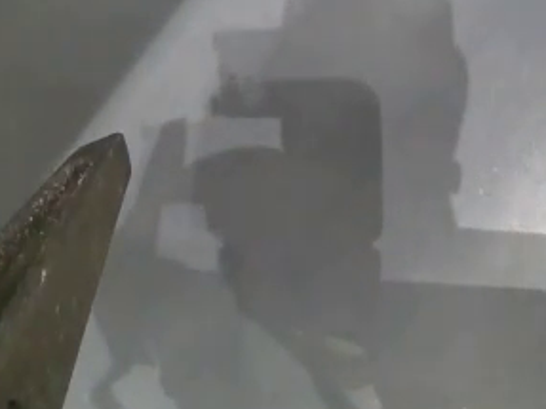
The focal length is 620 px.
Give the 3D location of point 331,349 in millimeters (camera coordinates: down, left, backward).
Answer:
(37, -15, -160)

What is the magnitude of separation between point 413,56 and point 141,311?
0.325ft

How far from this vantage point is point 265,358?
16.4 cm

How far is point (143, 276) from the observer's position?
17.4cm

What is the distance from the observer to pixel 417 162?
15.1 centimetres

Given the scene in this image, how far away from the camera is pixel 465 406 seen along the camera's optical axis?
154 millimetres

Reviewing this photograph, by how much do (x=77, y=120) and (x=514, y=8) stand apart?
0.121 meters

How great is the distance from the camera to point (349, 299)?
0.158 metres

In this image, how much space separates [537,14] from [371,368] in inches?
3.79

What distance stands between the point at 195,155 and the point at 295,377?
65mm

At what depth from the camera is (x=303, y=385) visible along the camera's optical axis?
16.2 centimetres

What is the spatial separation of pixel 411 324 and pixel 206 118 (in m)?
0.076

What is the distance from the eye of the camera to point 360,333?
0.158 metres

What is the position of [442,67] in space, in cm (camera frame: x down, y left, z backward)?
(-3.4, -4.2, -15.0)

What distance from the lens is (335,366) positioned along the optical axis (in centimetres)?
16.0

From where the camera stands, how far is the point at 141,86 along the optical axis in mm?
174

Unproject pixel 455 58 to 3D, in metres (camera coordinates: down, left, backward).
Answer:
(-0.036, -0.045, -0.149)

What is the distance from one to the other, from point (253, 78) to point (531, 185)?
0.248 ft
